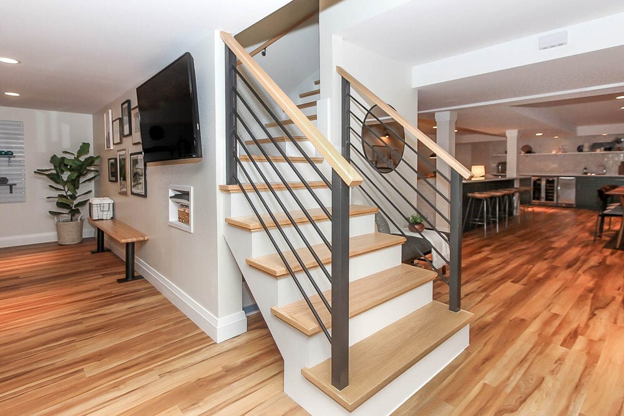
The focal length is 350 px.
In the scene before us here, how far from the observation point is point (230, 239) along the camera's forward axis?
7.68ft

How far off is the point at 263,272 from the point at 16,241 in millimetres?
5766

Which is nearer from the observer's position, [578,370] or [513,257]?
[578,370]

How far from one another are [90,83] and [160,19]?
2.17 m

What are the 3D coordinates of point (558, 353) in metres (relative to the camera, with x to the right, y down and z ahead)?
(1.60, 0.95, 2.24)

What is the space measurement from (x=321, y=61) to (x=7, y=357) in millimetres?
3222

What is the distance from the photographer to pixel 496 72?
3240 mm

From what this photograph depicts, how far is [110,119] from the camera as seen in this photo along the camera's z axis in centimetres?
477

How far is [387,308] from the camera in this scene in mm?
2086

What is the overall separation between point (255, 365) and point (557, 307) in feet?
8.54

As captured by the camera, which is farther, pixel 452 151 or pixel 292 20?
pixel 452 151

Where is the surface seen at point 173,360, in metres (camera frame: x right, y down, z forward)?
(-0.90, 0.99, 2.25)

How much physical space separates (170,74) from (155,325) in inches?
76.5

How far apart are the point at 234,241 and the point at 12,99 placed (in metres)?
4.62

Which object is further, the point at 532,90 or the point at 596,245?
the point at 596,245

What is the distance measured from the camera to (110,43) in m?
2.56

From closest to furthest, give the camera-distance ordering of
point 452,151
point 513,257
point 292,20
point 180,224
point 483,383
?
point 483,383, point 180,224, point 292,20, point 513,257, point 452,151

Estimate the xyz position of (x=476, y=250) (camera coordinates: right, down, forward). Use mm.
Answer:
(2376, 613, 4996)

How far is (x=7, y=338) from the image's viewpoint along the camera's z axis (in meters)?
2.55

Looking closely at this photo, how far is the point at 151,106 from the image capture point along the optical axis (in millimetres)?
2920

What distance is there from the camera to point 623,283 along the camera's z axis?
3.58 meters

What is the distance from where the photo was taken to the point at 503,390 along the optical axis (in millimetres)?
1892

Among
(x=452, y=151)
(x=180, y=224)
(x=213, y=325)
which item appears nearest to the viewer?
(x=213, y=325)
